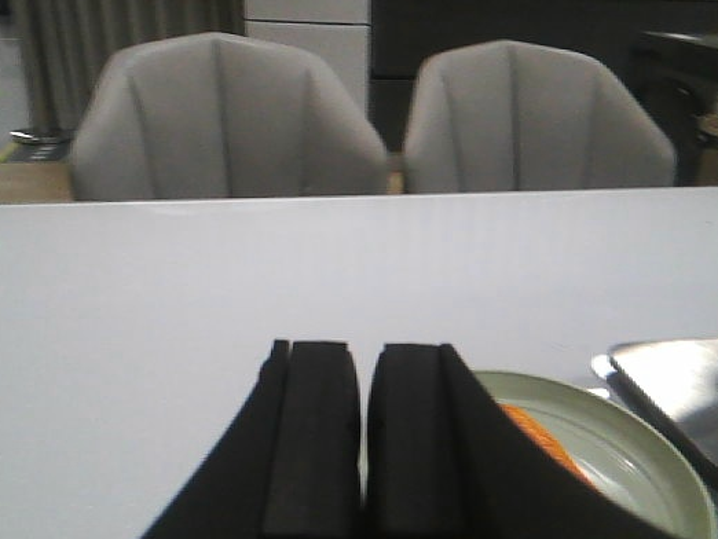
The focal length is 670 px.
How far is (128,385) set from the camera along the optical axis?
0.504 metres

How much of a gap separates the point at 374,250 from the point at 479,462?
0.659 metres

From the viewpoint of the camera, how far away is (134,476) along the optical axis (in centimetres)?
42.1

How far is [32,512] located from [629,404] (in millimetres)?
375

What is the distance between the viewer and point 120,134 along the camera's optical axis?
1007 mm

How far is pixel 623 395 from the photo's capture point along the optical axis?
1.541 ft

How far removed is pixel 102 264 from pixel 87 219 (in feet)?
0.418

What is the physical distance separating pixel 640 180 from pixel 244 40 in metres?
0.722

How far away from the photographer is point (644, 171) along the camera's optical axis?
1156mm

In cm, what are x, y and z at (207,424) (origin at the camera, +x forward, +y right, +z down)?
(46.7, -10.3, 10.5)

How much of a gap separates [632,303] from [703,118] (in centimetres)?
144.9

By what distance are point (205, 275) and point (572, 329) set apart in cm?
35.2

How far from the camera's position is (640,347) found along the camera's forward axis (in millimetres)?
501

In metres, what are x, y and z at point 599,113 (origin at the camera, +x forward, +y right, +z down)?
(1.194, 0.429, -0.279)

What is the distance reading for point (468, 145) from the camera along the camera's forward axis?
119.5 centimetres

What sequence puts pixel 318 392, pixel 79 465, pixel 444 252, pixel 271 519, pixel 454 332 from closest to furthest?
pixel 271 519 → pixel 318 392 → pixel 79 465 → pixel 454 332 → pixel 444 252

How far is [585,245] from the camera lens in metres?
0.777

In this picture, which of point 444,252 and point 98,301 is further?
point 444,252

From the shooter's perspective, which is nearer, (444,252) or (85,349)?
(85,349)

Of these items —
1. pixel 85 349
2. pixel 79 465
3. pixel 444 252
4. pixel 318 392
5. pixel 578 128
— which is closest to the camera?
pixel 318 392

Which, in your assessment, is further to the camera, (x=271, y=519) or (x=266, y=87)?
(x=266, y=87)

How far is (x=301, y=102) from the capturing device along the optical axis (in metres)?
1.109

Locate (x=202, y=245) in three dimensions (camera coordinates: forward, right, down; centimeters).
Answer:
(73.6, -17.0, -2.6)
